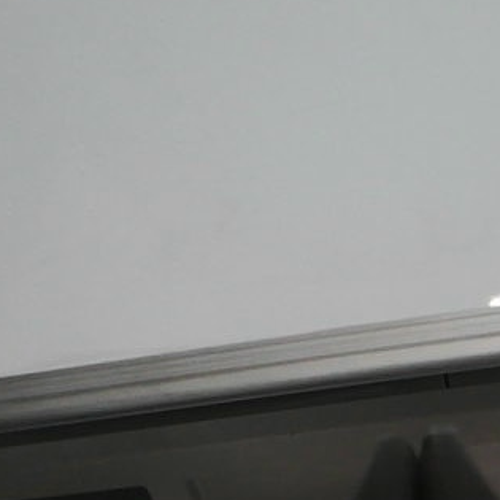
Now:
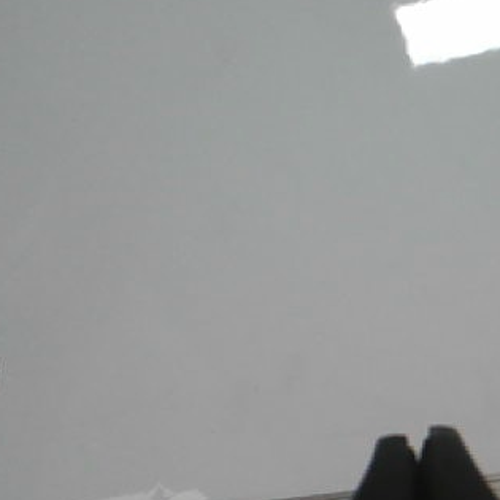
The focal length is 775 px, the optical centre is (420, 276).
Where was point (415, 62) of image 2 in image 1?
out of view
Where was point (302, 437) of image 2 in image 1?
[236, 283]
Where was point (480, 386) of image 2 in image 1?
[422, 226]
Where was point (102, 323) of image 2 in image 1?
[10, 165]
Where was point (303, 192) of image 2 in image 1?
[226, 17]
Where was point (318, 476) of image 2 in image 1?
[254, 322]
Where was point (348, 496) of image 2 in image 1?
[286, 340]
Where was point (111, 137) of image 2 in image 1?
out of view
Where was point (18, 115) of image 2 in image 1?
out of view
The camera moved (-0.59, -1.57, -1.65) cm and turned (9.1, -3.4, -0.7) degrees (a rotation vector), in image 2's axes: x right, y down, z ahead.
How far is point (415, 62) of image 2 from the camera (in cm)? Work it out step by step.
Match in image 1: out of view, so can't triangulate
Estimated depth ≈ 33.8 cm
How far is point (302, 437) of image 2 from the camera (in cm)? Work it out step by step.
Match in image 1: (236, 283)
Lens distortion: small
Without the rotation = (236, 283) rotated by (-9.1, 3.4, 0.7) degrees = (281, 405)
Parallax in y = 405 - 437 = -32 px
Pixels from centre = 405 - 276 = 129 px
Depth = (focal length * move down - pixels from centre * move ahead) / parallax = (775 * (-1.57) - 129 * (-1.65)) / (-32) = (-1216.75 - (-212.85)) / (-32) = -1003.9 / (-32) = 31.4 cm
